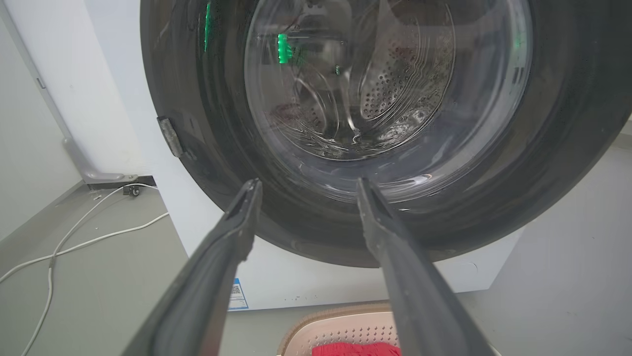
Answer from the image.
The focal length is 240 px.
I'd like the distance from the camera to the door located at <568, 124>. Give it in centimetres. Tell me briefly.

The door located at <568, 124> has a depth from the camera of 27.0 centimetres.

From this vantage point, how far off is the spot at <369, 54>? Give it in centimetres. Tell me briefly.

The spot at <369, 54> is at a depth of 31.7 centimetres.

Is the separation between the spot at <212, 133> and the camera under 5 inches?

nope

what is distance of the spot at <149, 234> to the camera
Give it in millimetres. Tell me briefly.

The spot at <149, 234> has a depth from the camera of 800 millimetres.

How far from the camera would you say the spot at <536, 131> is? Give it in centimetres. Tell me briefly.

Relative to the camera, the spot at <536, 131> sits at a depth of 28.6 centimetres.

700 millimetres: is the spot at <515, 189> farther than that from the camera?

nope

